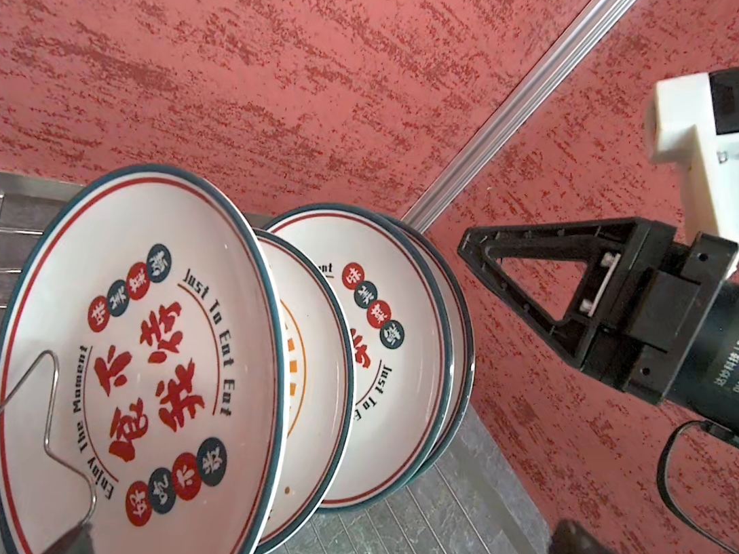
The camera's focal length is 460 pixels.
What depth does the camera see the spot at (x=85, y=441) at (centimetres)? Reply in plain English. The camera is separated from the spot at (x=85, y=441) by 22.1 centimetres.
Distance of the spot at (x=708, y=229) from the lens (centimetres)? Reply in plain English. The spot at (x=708, y=229) lies at roughly 21.3 centimetres from the camera.
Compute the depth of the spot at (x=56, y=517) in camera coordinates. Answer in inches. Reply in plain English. The spot at (x=56, y=517) has a depth from the camera of 8.3 inches.
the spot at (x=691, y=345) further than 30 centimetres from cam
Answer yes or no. no
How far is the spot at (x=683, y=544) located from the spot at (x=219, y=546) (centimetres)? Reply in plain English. From the spot at (x=683, y=544) to the spot at (x=219, y=546) it is 64.7 centimetres.
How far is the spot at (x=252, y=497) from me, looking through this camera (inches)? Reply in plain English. The spot at (x=252, y=497) lies at roughly 6.4 inches from the camera.
